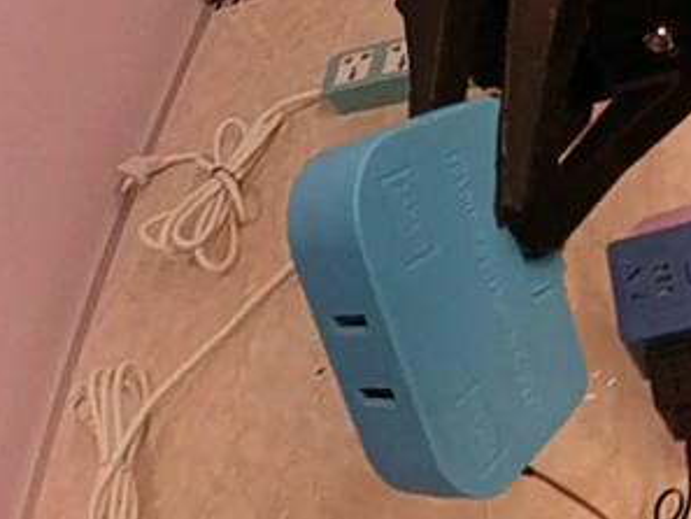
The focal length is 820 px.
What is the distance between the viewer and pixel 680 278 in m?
0.381

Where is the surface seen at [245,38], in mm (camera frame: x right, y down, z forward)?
(-116, -244, 894)

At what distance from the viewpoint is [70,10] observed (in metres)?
0.828

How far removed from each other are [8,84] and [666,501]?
682 mm

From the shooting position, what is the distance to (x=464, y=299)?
0.133 metres

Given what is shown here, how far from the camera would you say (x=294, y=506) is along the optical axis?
550 millimetres

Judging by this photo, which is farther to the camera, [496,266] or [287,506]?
[287,506]

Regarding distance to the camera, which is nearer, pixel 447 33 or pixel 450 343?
pixel 450 343

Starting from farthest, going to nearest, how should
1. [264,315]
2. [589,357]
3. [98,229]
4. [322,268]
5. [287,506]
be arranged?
1. [98,229]
2. [264,315]
3. [287,506]
4. [589,357]
5. [322,268]

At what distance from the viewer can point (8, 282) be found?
743mm

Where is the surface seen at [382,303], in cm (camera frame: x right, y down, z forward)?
(0.5, 0.6, 12.0)

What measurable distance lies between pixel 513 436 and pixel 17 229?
71.1 cm

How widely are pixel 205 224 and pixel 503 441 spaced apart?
592 millimetres

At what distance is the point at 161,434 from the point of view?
652 millimetres

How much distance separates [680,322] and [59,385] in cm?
60.1

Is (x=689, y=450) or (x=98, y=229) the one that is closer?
(x=689, y=450)

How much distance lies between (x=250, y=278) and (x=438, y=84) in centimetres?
53.5

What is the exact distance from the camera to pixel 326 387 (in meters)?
0.584

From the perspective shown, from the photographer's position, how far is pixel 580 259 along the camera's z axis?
0.525 meters

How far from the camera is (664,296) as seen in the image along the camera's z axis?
0.382m

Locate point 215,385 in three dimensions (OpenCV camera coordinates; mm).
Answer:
(-105, 99, 646)

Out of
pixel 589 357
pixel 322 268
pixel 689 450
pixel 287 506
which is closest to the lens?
pixel 322 268

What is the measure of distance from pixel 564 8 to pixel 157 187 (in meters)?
0.722
